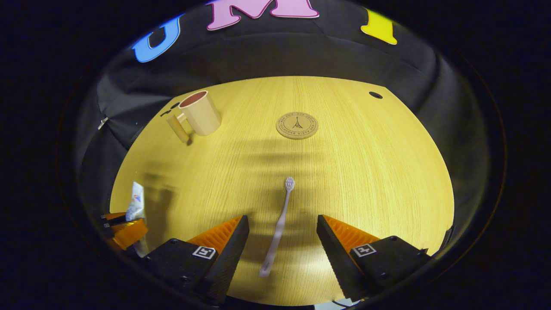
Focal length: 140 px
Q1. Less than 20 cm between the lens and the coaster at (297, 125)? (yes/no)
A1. no

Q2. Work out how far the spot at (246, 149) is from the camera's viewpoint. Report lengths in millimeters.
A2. 262 mm

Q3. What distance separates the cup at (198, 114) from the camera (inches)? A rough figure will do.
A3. 10 in

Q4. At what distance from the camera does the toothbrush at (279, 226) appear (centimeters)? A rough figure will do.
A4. 17 cm

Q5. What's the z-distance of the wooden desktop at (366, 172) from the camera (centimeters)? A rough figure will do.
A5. 21 cm

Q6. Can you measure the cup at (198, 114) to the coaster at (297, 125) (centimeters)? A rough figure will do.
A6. 22 cm

